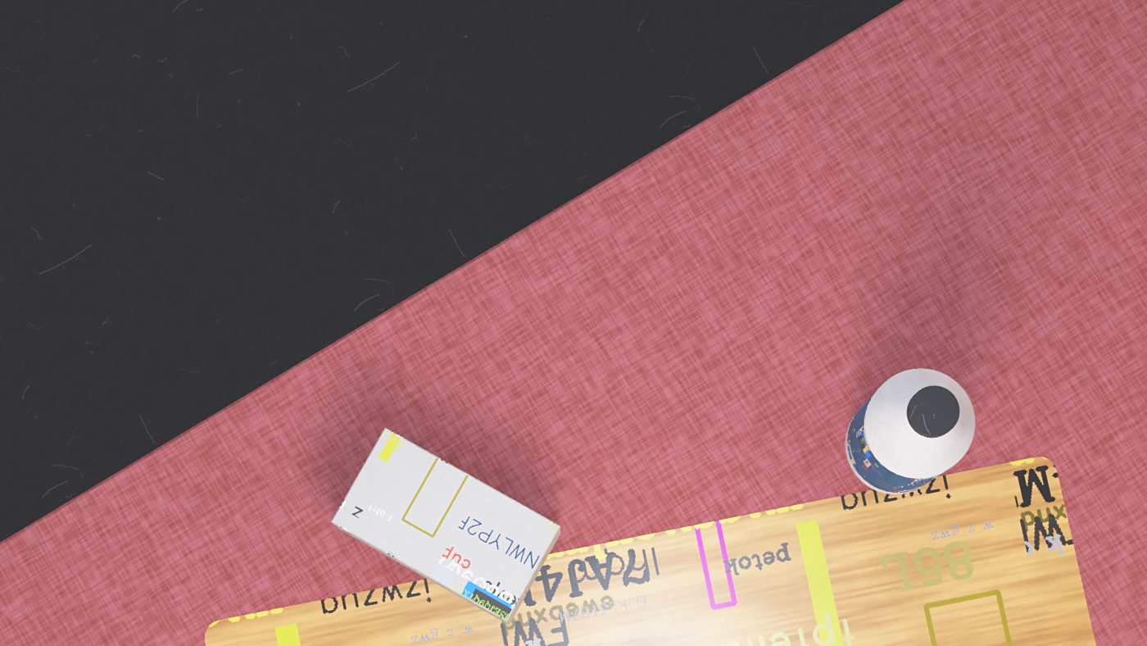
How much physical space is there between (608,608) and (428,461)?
16.4cm

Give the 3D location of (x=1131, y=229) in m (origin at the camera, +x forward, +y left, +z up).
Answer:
(1.900, -0.375, 0.062)

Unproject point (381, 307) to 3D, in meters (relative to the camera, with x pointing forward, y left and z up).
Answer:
(2.851, 0.193, 0.016)

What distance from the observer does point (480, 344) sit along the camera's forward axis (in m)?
1.889

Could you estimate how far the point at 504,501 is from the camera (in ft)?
5.905

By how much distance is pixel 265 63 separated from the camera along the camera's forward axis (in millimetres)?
2886

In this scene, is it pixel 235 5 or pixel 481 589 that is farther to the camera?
pixel 235 5

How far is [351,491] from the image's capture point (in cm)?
180.1

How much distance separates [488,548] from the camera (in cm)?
179.6

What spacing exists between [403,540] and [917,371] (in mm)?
342

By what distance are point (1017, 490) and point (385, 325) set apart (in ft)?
1.422

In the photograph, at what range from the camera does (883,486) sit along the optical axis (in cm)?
183.8

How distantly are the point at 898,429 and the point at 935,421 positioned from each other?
3.9cm

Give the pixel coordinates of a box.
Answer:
[446,525]

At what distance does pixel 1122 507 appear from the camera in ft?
6.148

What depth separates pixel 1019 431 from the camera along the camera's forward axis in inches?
74.05

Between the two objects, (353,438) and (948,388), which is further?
(353,438)
